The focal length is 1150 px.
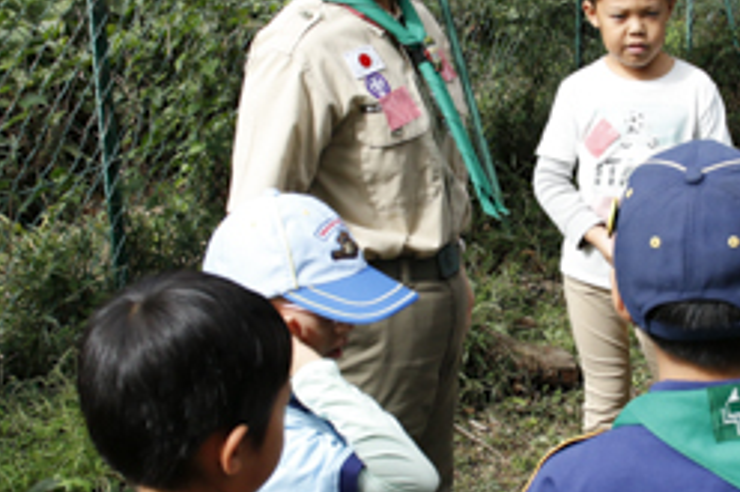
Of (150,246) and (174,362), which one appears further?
(150,246)

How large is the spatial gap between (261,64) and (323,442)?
33.4 inches

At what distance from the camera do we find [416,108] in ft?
7.71

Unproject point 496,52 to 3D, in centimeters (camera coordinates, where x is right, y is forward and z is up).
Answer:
(69, 618, 105)

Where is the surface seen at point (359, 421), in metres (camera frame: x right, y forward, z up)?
(-0.01, 1.69, -0.26)

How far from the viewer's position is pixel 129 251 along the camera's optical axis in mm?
4016

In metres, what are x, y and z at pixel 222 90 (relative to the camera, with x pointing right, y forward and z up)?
(-0.52, 4.24, 0.56)

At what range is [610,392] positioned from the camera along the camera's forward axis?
10.5 feet

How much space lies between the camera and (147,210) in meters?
4.14

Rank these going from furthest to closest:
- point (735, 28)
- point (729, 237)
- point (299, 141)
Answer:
point (735, 28) → point (299, 141) → point (729, 237)

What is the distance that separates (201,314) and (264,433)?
17 cm

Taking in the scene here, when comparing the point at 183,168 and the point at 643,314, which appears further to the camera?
the point at 183,168

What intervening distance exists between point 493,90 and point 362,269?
14.3ft

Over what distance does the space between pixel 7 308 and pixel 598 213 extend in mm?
1859

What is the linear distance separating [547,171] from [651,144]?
12.2 inches

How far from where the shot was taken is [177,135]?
13.7 feet

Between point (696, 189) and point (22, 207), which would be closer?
point (696, 189)

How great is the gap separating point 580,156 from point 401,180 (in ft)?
3.34

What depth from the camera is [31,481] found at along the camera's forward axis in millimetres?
3296

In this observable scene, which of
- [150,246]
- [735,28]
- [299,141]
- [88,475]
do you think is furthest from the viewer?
[735,28]

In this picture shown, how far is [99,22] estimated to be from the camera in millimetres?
3780

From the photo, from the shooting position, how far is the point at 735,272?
127 cm

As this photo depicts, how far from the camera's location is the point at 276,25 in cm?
228
